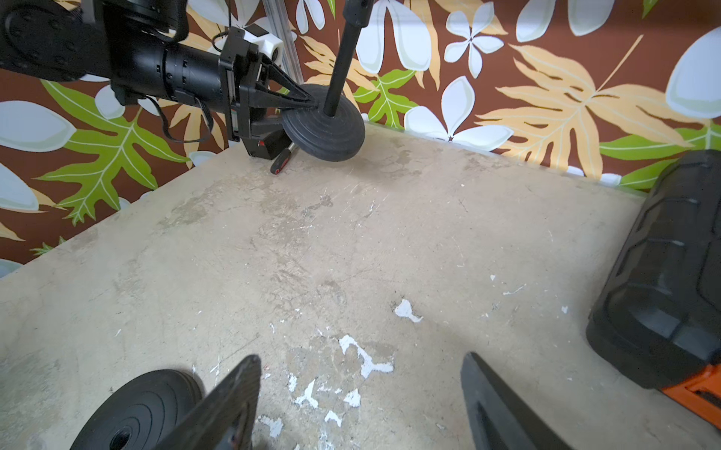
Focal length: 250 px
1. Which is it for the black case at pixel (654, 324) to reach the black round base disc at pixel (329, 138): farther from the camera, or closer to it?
farther
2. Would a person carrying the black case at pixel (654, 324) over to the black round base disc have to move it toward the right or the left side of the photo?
left
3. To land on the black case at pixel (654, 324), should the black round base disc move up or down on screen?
down
